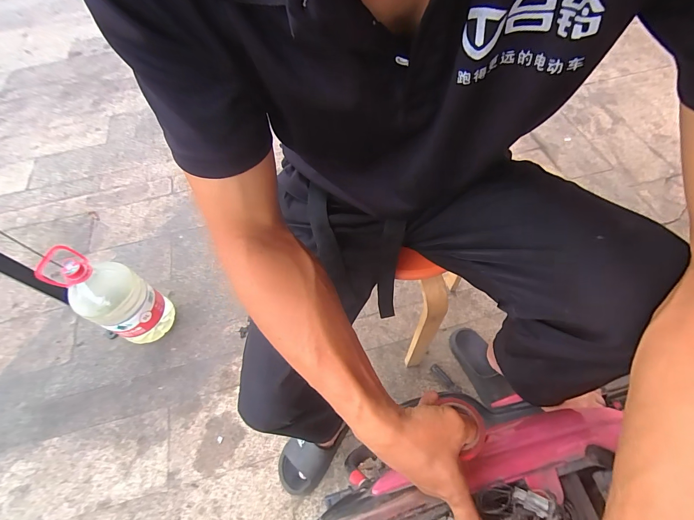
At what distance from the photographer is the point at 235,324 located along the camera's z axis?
1013mm

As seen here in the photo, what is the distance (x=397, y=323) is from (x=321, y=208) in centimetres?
59.2

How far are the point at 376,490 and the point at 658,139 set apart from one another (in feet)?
5.450

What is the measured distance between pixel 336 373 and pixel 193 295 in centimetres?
90.8

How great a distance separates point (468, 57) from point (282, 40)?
0.381 feet

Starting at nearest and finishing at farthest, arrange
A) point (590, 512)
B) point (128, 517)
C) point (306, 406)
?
1. point (590, 512)
2. point (306, 406)
3. point (128, 517)

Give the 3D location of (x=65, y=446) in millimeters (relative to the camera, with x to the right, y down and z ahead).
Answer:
(-695, 460, 817)

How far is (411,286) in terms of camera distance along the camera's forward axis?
3.364 ft

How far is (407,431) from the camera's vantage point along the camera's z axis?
0.923ft

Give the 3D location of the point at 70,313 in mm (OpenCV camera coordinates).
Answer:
(-843, 163, 1008)

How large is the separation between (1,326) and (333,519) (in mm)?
1175

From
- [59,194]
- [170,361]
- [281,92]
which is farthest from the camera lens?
[59,194]

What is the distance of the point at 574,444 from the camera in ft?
1.207

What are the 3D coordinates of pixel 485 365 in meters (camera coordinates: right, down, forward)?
(0.368, 0.280, 0.879)

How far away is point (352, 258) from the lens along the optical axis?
0.504 meters

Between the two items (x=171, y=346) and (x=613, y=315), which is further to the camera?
(x=171, y=346)

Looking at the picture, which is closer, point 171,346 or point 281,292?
point 281,292

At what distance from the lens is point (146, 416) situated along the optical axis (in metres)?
0.863

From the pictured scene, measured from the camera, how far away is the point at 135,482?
78.9cm

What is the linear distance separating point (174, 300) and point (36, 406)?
1.337 ft

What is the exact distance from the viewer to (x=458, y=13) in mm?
195

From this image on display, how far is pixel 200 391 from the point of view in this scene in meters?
0.900

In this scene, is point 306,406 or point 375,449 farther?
point 306,406
